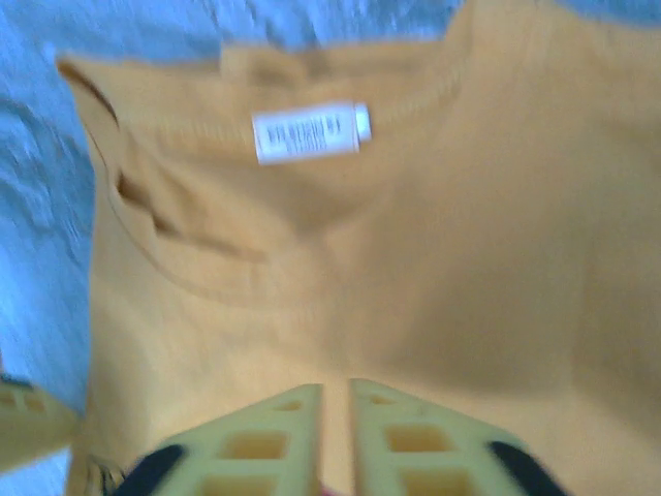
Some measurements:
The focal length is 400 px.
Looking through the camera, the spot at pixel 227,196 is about 17.9 centimetres away.
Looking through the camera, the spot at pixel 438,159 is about 15.9 centimetres away.
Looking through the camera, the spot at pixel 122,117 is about 19.8 centimetres away.
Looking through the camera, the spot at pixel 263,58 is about 18.3 centimetres away.
